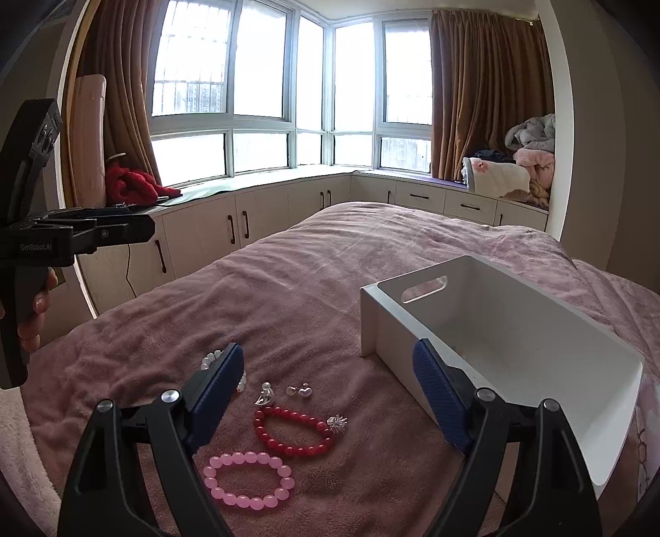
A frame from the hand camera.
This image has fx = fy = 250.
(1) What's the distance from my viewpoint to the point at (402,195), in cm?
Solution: 165.0
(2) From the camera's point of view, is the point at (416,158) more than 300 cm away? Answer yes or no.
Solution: no
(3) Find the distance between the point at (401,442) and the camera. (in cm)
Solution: 19.1
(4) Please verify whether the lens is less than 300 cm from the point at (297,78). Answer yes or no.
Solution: yes
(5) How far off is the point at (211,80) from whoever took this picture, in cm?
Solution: 119.6
